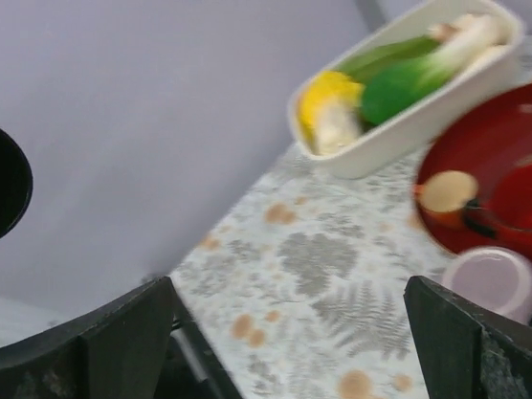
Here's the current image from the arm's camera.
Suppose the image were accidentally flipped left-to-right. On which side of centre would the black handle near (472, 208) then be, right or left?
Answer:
left
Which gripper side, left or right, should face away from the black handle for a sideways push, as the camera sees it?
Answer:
left
